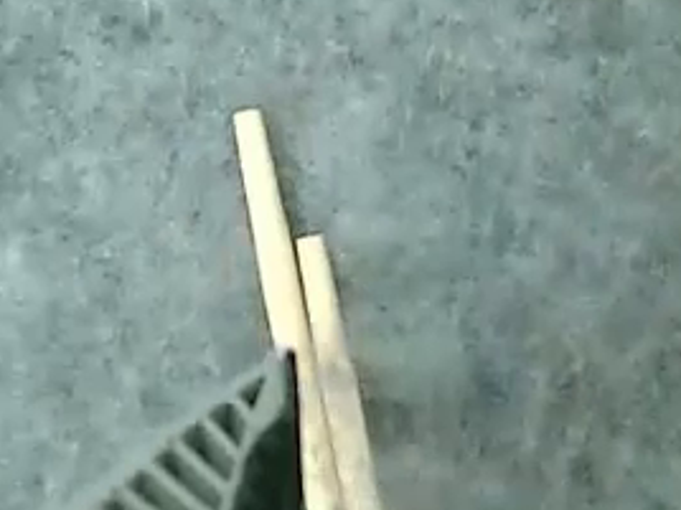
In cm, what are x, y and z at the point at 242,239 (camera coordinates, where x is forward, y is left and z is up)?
(19.7, 1.7, 0.3)

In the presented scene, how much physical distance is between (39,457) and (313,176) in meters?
0.064

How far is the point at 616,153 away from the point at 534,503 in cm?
6.4

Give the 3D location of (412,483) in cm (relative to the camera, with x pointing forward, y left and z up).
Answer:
(19.5, -1.2, -3.9)

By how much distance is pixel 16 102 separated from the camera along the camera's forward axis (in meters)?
0.195

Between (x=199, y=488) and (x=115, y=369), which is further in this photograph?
(x=115, y=369)

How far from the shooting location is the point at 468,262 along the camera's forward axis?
20.0 centimetres

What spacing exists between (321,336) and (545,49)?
0.066m

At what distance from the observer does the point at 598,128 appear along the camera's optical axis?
0.206m

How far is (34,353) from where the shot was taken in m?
0.191

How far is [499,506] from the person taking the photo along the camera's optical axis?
0.196 m

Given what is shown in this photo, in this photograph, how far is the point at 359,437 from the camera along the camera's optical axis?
195mm

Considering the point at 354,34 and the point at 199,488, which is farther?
the point at 354,34

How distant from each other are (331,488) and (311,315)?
2.9 cm

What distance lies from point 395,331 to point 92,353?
0.165 ft

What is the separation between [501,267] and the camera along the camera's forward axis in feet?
0.659

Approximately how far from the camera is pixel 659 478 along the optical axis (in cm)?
20.0

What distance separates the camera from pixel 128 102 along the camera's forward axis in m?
0.198

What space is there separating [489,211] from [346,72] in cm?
3.5

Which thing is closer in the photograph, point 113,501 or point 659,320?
point 113,501

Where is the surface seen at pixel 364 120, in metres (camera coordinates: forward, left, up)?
(0.201, -0.004, 0.024)
